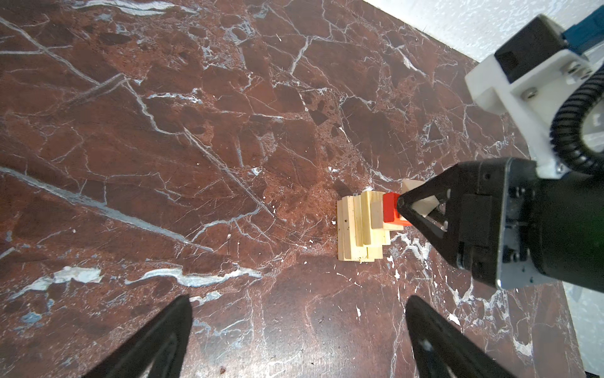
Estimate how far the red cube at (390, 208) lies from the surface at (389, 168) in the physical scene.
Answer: about 15.6 cm
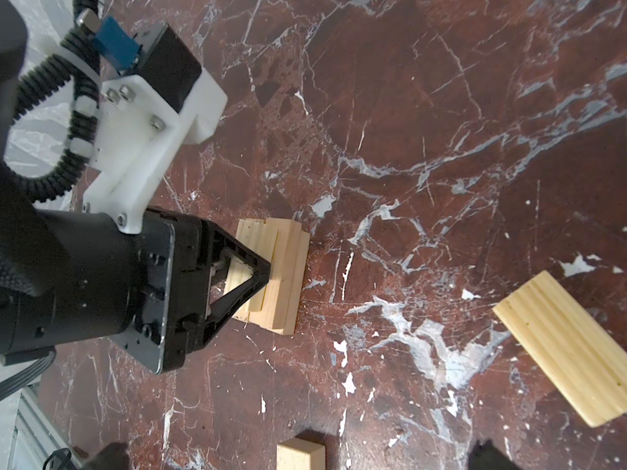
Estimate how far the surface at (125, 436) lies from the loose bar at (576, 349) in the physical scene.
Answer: about 44.3 cm
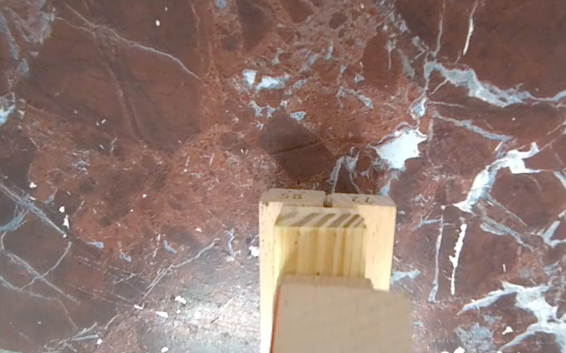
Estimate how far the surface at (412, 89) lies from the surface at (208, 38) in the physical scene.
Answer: about 8.9 cm
